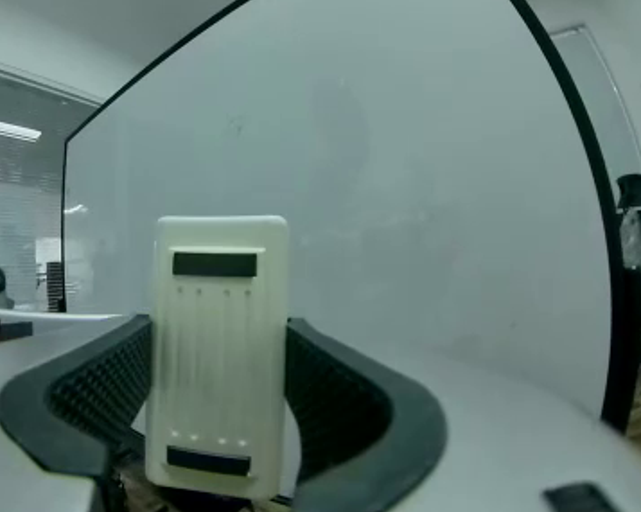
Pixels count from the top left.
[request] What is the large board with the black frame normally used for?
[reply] Writing and drawing with markers
[request] The spot at pixel <307, 40> is how far from the point at <404, 148>?
[reply] 23.1 centimeters
[request] is the spot at pixel <176, 399> further away than 3.9 centimeters from cam
Reply YES or NO.
[reply] YES
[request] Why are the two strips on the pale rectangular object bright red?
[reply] The two strips on it are black, not bright red.
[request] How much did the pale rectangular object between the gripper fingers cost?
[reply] Can't tell from the photo
[request] What's the z-distance of the point at <404, 148> from the camera?
[reply] 33.3 centimeters
